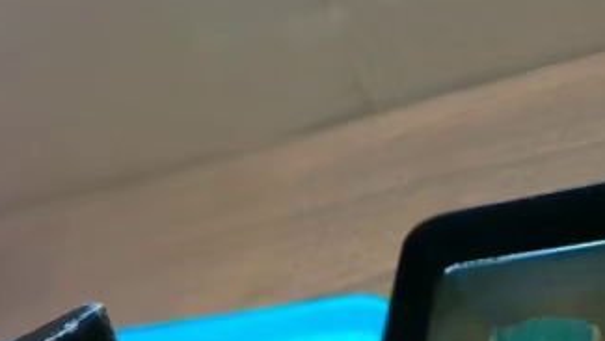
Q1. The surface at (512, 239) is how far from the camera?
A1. 14.0 inches

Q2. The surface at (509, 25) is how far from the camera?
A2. 22.7 inches

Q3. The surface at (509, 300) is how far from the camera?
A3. 13.2 inches

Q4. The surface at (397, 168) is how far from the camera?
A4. 21.0 inches

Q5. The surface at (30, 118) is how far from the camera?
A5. 30.0 inches

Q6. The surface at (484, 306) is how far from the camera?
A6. 13.5 inches

